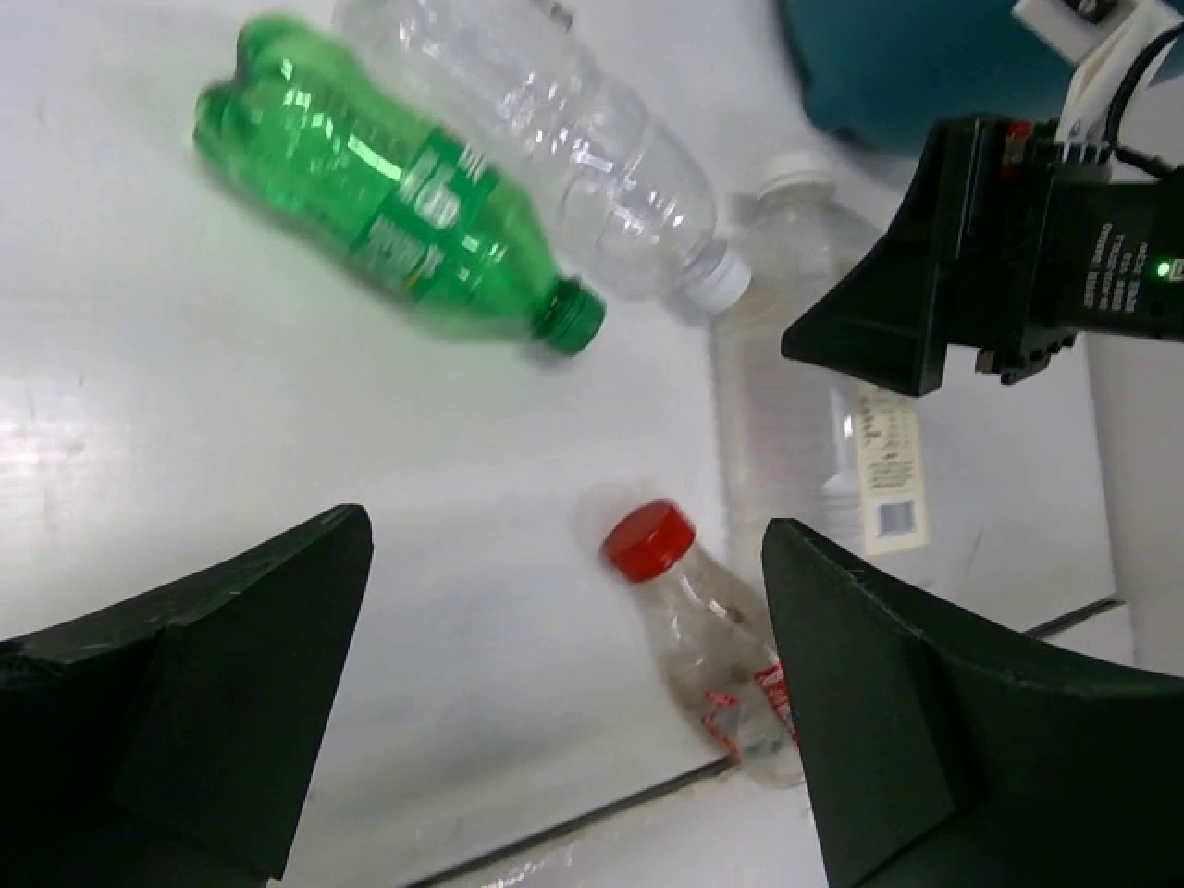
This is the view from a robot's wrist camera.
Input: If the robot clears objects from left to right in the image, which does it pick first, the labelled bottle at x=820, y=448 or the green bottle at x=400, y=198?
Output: The green bottle
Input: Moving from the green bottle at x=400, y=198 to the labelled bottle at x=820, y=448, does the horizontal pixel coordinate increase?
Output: Yes
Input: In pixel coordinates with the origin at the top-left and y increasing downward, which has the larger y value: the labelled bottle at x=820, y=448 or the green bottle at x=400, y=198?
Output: The labelled bottle
